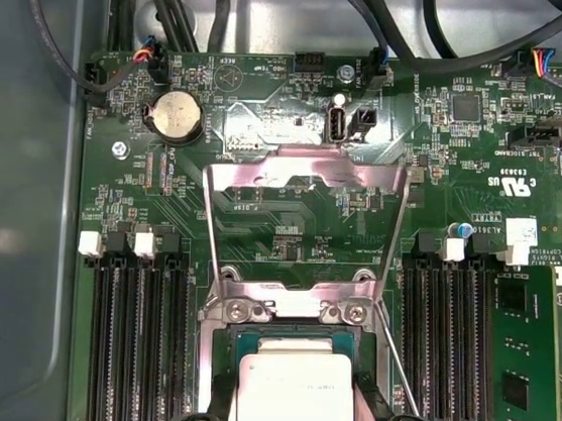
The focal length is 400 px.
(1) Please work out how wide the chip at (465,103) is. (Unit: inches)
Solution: about 0.5 in
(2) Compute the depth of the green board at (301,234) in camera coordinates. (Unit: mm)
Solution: about 165 mm
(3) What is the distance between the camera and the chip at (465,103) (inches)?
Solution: about 6.7 in
